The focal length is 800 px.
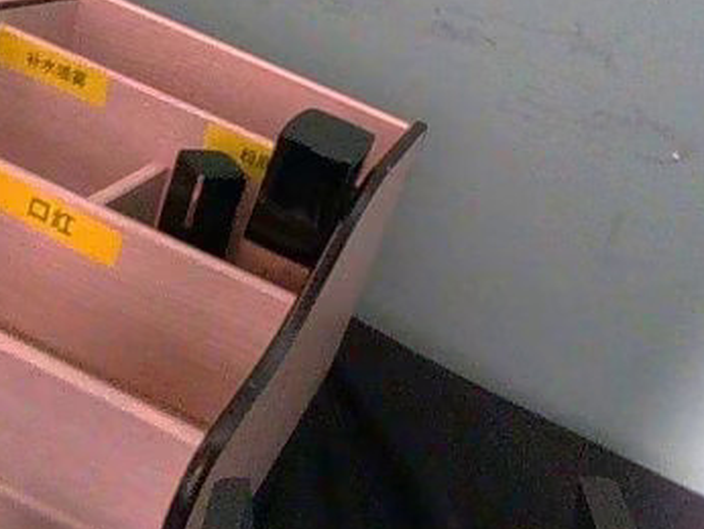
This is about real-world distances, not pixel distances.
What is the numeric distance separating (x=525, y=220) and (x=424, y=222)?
5.4 cm

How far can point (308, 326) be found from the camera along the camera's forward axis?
0.25 metres

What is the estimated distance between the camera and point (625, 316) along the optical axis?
0.41 meters

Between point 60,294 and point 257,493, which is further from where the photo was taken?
point 257,493

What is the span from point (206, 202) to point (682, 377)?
275 mm

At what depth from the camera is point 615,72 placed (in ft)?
1.21

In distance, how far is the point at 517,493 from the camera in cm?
36.4

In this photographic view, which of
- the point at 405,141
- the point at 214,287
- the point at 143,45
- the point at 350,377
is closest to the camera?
the point at 214,287

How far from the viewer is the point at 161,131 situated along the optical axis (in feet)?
1.01

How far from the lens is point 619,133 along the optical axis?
379 mm

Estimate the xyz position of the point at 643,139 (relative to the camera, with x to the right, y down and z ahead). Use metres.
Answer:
(0.139, -0.060, 0.376)

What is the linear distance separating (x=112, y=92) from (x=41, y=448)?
0.468 ft

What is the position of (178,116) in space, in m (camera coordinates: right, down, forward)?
(-0.065, -0.056, 0.303)

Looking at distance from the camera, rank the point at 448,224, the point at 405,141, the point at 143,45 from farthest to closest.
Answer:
1. the point at 448,224
2. the point at 143,45
3. the point at 405,141

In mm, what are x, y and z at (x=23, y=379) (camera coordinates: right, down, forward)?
(-87, 30, 216)

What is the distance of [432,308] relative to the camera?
446mm

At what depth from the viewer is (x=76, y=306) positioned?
0.898ft

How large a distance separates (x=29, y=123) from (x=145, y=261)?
10.6 cm

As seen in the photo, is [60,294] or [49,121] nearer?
[60,294]

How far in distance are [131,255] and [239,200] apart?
4.2cm

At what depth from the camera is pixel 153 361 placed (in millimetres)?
274

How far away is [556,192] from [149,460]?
258 millimetres

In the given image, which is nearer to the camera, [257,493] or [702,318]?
[257,493]
